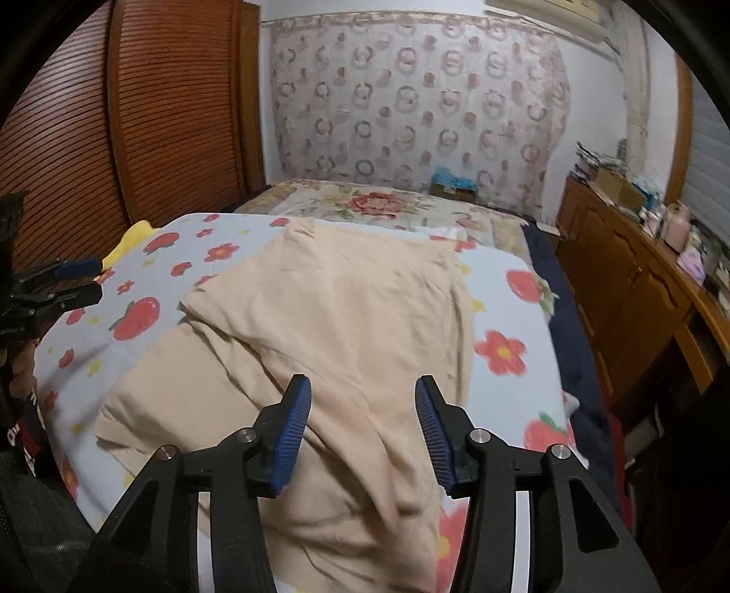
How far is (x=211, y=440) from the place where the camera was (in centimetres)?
16.0

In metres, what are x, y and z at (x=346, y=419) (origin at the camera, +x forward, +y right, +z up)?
(0.169, -0.010, -0.068)

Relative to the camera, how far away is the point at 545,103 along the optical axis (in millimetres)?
1226

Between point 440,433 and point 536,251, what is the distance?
1194mm

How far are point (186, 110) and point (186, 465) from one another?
1336 millimetres

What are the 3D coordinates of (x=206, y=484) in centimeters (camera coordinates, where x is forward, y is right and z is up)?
(6.1, -4.4, -4.9)

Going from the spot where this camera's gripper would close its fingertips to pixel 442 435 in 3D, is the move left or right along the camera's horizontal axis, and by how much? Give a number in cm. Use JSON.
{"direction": "right", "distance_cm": 2.4}

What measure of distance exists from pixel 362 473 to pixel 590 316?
65.61 inches

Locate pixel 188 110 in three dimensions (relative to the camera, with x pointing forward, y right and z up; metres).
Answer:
(0.794, -0.731, 0.851)

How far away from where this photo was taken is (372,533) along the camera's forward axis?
12.2 cm

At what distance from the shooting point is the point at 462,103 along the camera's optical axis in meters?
1.480

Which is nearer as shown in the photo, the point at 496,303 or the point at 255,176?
the point at 496,303

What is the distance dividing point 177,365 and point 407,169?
2104mm

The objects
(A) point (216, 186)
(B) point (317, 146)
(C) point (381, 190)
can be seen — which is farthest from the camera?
(B) point (317, 146)

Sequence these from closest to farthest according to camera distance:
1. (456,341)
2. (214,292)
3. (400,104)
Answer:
(456,341)
(214,292)
(400,104)

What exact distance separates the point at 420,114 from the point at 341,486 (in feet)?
7.065

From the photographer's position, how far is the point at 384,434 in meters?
0.168

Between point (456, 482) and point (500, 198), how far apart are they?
7.162 ft

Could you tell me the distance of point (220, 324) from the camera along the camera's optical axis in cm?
24.2

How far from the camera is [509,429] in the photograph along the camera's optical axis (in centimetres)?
18.0

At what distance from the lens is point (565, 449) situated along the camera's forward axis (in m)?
0.062

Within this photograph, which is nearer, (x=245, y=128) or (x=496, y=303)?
(x=496, y=303)

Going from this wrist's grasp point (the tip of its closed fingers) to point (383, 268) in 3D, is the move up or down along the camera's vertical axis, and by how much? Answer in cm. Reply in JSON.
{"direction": "up", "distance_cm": 8.6}

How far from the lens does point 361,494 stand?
0.137 meters

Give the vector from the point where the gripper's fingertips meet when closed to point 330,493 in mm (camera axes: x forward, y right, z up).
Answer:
(7, -19, -66)

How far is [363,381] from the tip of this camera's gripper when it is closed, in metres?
0.078

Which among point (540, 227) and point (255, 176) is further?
point (540, 227)
